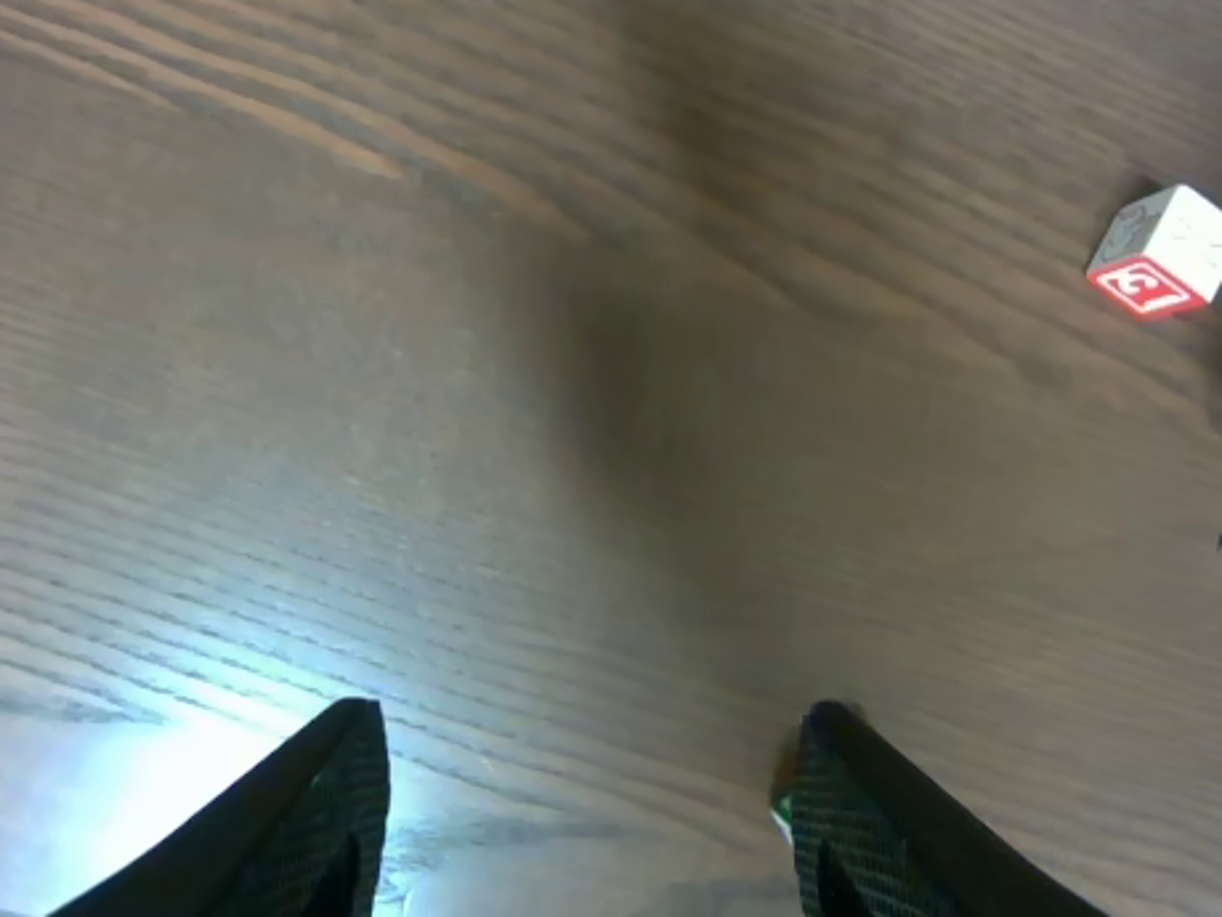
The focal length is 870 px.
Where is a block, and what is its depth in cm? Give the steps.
Pixel: (1170, 243)
Edges: (1116, 216), (1219, 292)
Span in pixels = sqrt((1219 - 1116)^2 + (292 - 216)^2) = 128 px
True span: about 4.3 cm
Depth = focal length * true span / span in pixels = 870 * 4.3 / 128 = 29.2 cm
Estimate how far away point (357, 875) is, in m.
0.087
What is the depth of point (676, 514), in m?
0.284
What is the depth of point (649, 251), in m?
0.288
